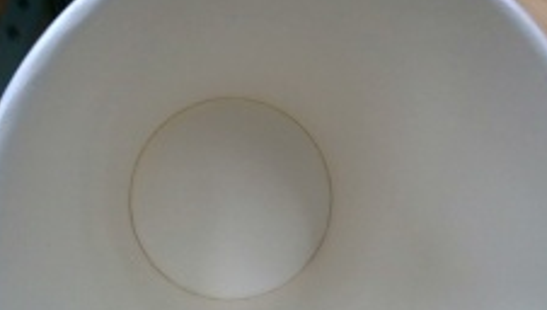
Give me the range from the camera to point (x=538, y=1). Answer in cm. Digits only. 43.8
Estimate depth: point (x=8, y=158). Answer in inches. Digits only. 2.3
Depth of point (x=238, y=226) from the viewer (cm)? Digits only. 11.5
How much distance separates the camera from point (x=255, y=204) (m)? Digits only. 0.113
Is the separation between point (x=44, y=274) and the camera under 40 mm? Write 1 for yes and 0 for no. 0
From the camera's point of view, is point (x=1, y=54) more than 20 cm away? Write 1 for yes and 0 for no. 0
